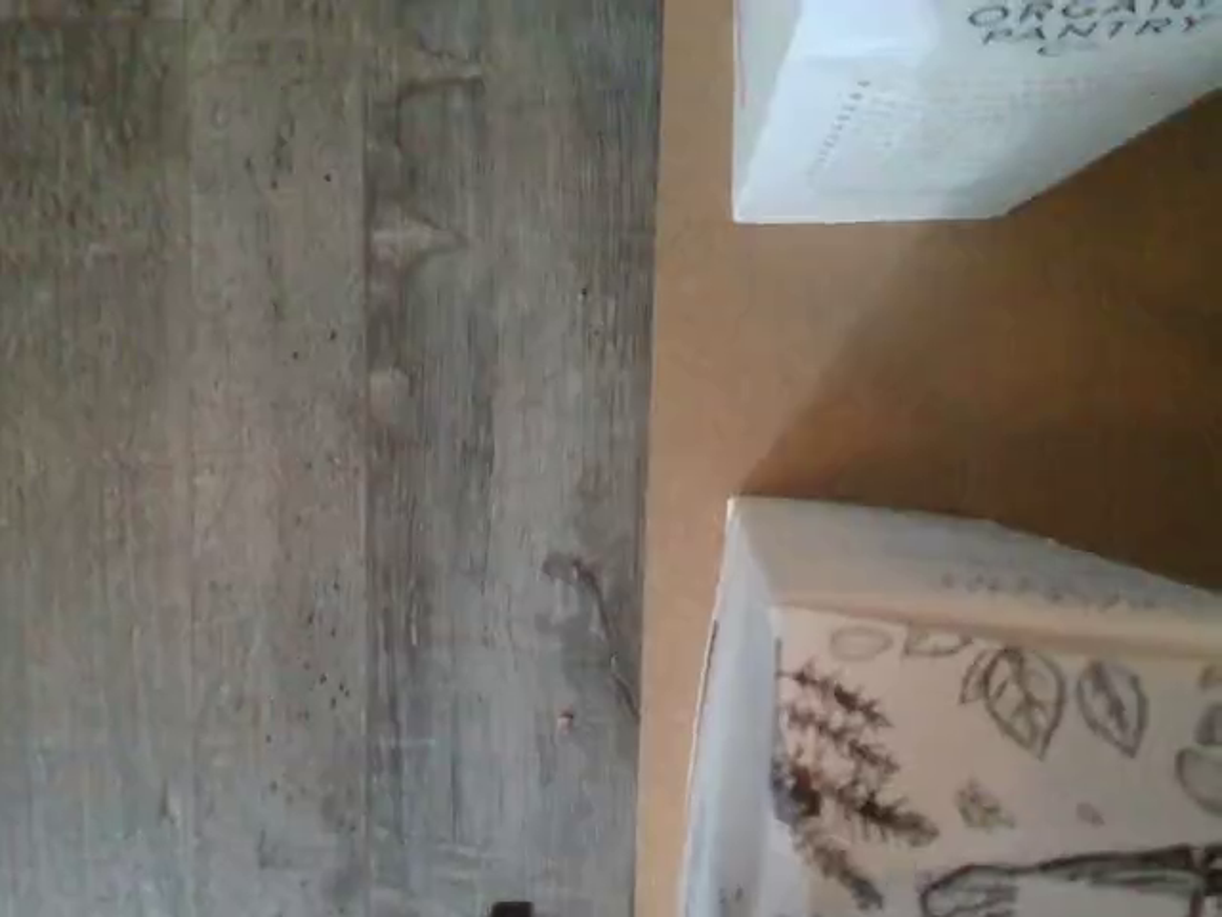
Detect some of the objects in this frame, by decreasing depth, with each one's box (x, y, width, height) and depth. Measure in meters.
brown cardboard sheet: [636, 0, 586, 917]; 0.286 m
white printed box: [733, 0, 489, 224]; 0.169 m
white printed box: [682, 499, 540, 418]; 0.107 m

